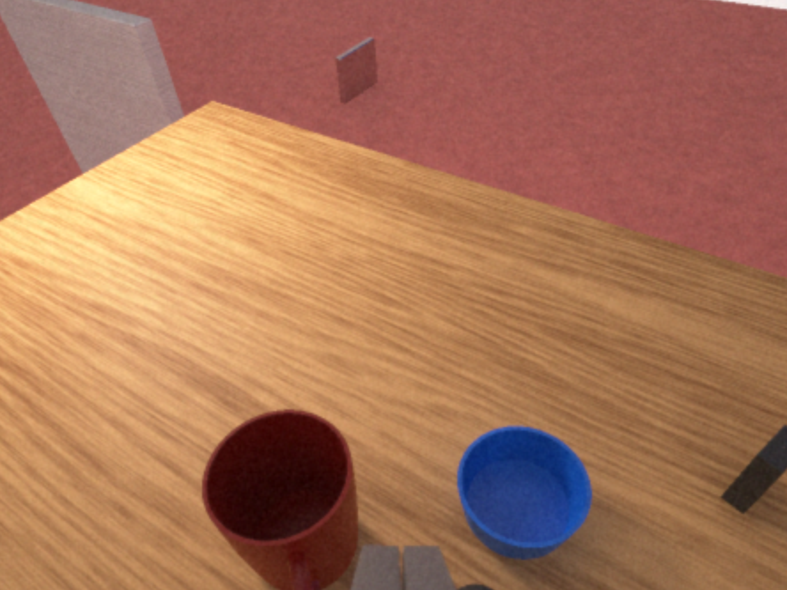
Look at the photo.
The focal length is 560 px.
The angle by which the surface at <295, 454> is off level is 87 degrees.
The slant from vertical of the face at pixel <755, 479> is 0 degrees.
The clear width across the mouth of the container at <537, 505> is 81 millimetres.
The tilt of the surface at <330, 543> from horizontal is 88 degrees.
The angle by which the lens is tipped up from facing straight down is 46 degrees.
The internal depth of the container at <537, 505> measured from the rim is 32 millimetres.
